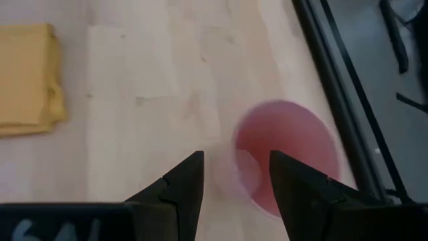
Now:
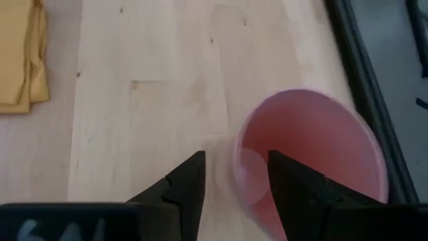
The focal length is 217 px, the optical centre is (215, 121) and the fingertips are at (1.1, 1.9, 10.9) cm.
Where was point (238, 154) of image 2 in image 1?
[233, 155]
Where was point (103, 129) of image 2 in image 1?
[114, 140]
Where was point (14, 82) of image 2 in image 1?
[36, 106]
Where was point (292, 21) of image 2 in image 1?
[272, 36]
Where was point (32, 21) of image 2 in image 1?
[49, 52]
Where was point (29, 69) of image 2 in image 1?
[47, 94]
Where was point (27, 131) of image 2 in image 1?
[50, 146]
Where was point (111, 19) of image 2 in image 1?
[114, 44]
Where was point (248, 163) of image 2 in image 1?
[242, 162]
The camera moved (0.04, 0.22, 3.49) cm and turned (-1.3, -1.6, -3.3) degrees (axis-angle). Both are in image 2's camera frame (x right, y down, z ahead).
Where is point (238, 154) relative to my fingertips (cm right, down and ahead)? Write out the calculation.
Match in image 1: (233, 155)
Lens distortion: small
Corrected for the turn = (233, 155) rotated by (1.3, 1.6, 3.3) degrees = (237, 151)
Disparity in y = 151 - 154 = -3 px, too small to triangulate
Estimated depth ~ 12.1 cm
Right of the camera = (x - centre x) * depth / focal length = (238 - 215) * 12.1 / 217 = 1.3 cm
Down from the camera = (y - centre y) * depth / focal length = (154 - 121) * 12.1 / 217 = 1.8 cm
From the fingertips = (right, down, depth) - fingertips = (1.3, 1.8, 12.1) - (1.1, 1.9, 10.9) = (0.2, -0.1, 1.2) cm
Between the fingers? maybe
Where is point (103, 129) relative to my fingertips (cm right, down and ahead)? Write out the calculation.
Match in image 1: (114, 140)
Lens distortion: small
Corrected for the turn = (114, 140) rotated by (1.3, 1.6, 3.3) degrees = (121, 129)
Disparity in x = 121 - 103 = 18 px
Pixels from centre = 121 - 215 = -94 px
Depth = (focal length * move right - pixels from centre * move ahead) / disparity = (217 * 0.04 - (-94) * 3.49) / 18 = (8.68 - (-328.06)) / 18 = 336.74 / 18 = 18.7 cm
Right of the camera = (x - centre x) * depth / focal length = (103 - 215) * 18.7 / 217 = -9.7 cm
Down from the camera = (y - centre y) * depth / focal length = (129 - 121) * 18.7 / 217 = 0.7 cm
From the fingertips = (right, down, depth) - fingertips = (-9.7, 0.7, 18.7) - (1.1, 1.9, 10.9) = (-10.8, -1.2, 7.8) cm
Between the fingers? no
